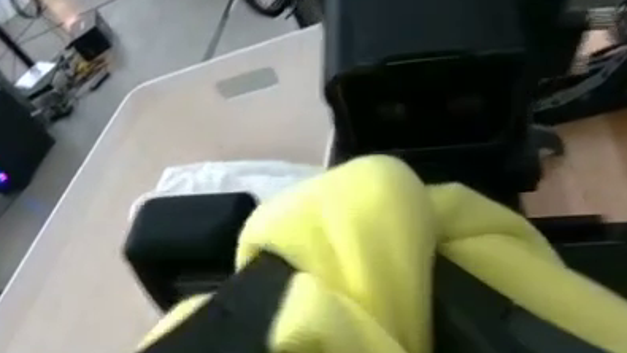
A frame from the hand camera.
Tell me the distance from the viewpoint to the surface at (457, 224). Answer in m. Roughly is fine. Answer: 0.09 meters
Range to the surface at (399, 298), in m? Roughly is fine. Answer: 0.08 meters
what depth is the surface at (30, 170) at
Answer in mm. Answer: 3004 millimeters
